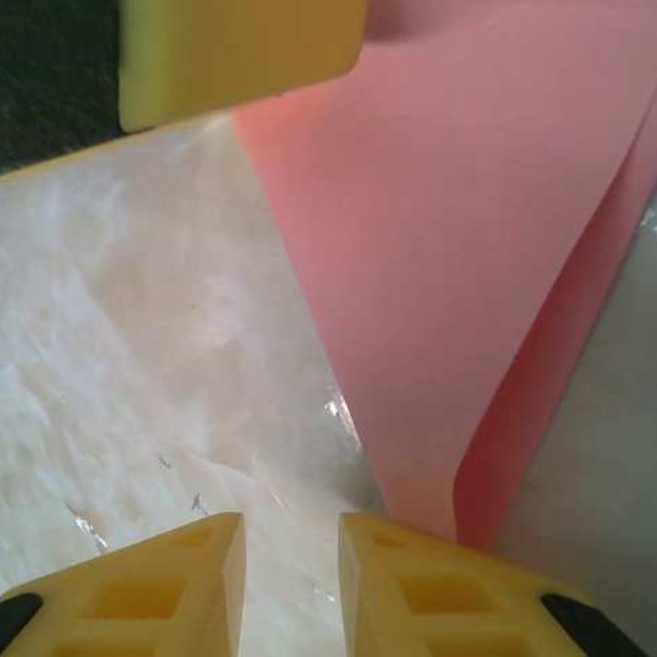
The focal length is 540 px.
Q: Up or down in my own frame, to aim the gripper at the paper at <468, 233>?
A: Up.
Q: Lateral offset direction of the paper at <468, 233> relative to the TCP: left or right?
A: Right.
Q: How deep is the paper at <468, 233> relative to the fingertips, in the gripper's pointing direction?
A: 0.4in.
